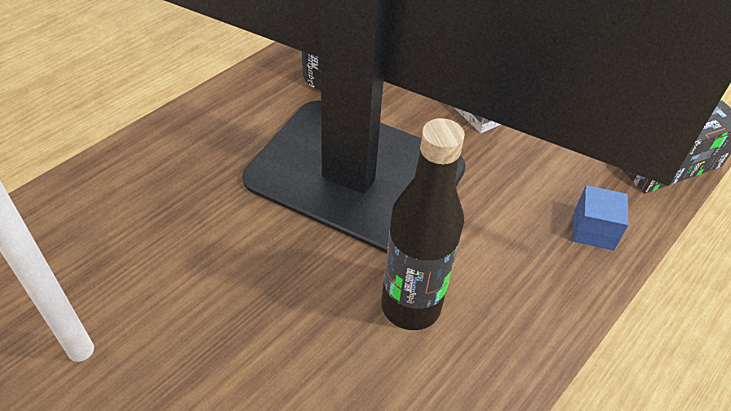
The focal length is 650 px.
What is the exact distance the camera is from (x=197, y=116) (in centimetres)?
80.1

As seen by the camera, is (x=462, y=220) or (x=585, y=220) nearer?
(x=462, y=220)

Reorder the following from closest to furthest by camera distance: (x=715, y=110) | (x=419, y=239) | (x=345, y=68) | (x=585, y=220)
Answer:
(x=419, y=239) → (x=345, y=68) → (x=585, y=220) → (x=715, y=110)

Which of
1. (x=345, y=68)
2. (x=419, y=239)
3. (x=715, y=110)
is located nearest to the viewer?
(x=419, y=239)

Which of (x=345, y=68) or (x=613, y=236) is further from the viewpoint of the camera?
(x=613, y=236)

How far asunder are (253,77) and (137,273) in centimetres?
32.3

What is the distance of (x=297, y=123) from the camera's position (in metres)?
0.786

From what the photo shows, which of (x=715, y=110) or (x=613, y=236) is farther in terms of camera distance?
(x=715, y=110)

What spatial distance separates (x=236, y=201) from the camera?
716mm

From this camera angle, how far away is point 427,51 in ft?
1.897

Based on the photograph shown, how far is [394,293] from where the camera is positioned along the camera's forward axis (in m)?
0.588

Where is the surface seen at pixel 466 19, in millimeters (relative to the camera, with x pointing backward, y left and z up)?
(-537, -83, 154)

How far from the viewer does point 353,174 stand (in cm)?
70.2

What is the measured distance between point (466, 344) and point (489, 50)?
0.891 ft

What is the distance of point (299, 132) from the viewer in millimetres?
776

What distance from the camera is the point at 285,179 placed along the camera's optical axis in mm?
726

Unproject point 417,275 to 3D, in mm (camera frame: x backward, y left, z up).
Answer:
(-551, -44, -59)

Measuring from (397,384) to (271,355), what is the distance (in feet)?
0.391

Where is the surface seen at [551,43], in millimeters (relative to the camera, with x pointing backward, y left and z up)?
(-514, -148, 129)

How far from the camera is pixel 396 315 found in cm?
61.2

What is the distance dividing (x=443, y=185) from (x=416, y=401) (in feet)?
0.688

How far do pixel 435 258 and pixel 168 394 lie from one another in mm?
264

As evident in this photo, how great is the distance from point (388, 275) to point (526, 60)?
219 mm
